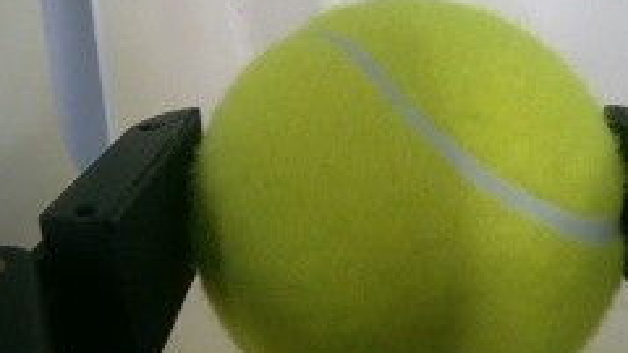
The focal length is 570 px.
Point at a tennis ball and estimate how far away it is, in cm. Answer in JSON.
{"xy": [409, 171], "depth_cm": 7.7}
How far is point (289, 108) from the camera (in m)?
0.08
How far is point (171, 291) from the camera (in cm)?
8.6
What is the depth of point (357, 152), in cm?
7.8
